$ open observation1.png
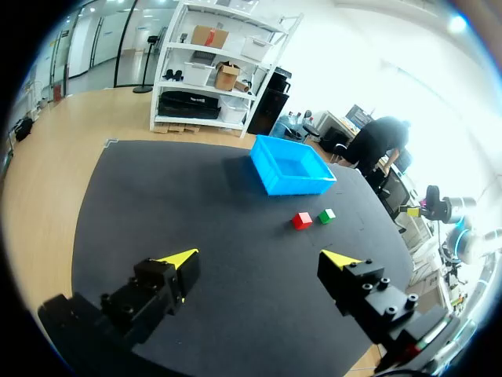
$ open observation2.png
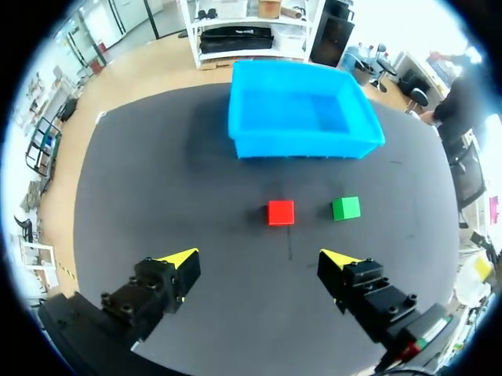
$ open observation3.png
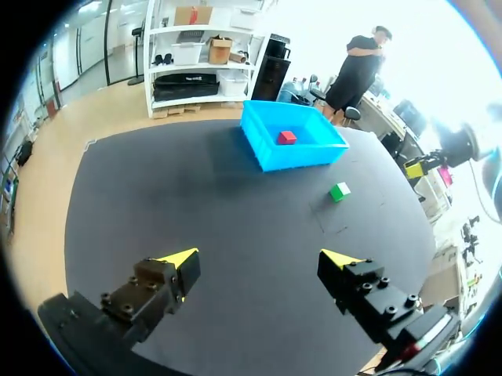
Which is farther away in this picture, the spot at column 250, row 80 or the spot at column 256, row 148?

the spot at column 250, row 80

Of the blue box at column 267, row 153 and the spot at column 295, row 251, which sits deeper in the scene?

the blue box at column 267, row 153

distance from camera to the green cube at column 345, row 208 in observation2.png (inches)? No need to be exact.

approx. 8 in

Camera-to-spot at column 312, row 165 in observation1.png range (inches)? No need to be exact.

approx. 21 in

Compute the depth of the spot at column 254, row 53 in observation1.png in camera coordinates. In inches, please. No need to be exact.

approx. 46 in

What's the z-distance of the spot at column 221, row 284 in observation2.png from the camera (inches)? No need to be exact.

approx. 8 in

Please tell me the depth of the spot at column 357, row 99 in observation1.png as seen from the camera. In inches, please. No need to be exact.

approx. 92 in

